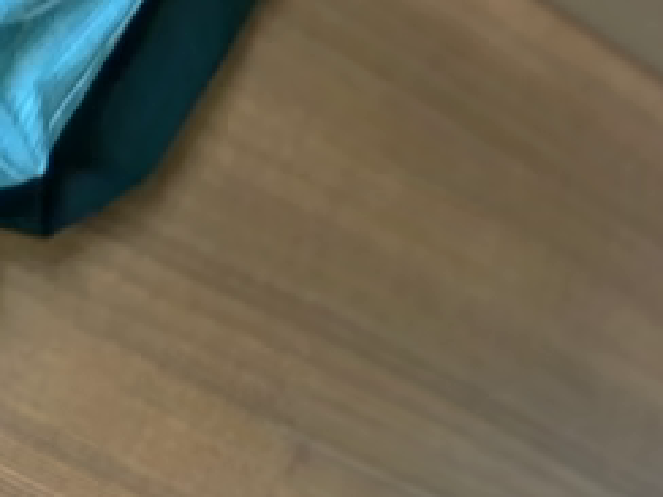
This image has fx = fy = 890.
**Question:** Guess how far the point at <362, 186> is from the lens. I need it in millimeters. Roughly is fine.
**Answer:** Around 428 mm.

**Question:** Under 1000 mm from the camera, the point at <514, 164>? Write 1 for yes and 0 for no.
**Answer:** 1

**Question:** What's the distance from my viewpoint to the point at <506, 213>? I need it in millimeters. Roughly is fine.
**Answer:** Looks like 465 mm.

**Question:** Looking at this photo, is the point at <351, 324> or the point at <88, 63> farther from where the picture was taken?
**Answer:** The farther one is the point at <351, 324>.

